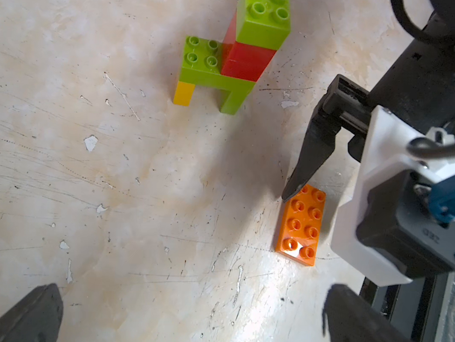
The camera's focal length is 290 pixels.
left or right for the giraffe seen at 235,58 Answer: right
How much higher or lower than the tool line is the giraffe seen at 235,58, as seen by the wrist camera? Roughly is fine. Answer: up 0.04 meters
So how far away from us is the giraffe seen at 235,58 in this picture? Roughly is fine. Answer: approximately 0.21 meters
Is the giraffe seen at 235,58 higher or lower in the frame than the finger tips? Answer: higher
